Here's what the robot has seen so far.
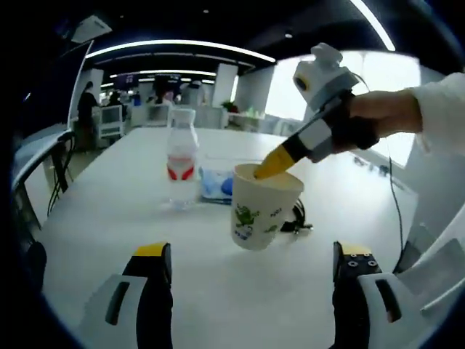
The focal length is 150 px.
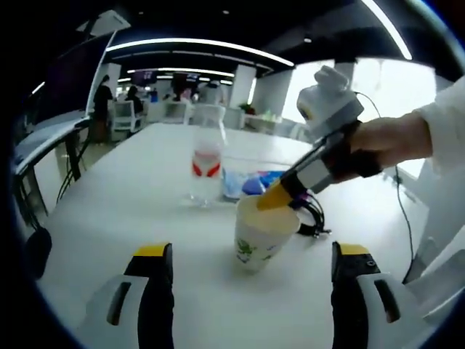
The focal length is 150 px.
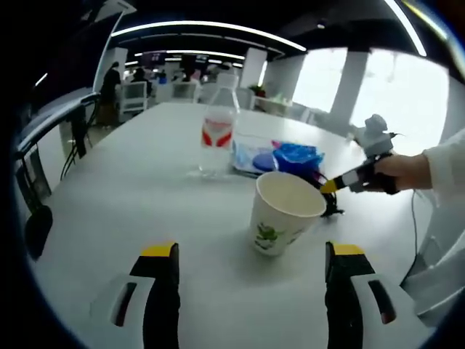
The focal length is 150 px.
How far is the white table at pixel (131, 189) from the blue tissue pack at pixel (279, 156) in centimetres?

28.4

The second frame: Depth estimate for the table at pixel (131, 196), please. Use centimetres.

24.2

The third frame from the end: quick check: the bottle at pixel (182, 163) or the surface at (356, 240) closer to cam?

bottle at pixel (182, 163)

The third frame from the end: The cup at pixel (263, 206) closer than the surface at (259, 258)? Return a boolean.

True

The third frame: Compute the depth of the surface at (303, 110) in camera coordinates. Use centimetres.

282.4

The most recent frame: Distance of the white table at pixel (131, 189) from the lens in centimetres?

19.9

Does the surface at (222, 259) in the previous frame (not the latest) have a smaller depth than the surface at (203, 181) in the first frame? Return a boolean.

True

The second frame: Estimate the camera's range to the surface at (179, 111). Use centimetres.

216.3

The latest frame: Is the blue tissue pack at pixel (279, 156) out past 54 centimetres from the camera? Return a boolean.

False

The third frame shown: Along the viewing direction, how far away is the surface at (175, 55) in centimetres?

351.4

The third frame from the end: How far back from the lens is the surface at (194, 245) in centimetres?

20.6

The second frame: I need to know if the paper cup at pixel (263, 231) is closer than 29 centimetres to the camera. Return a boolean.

True

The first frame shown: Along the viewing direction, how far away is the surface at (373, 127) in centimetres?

13.7

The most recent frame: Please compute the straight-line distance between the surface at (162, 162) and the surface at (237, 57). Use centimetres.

619.4

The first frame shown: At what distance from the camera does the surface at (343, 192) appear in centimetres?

48.7

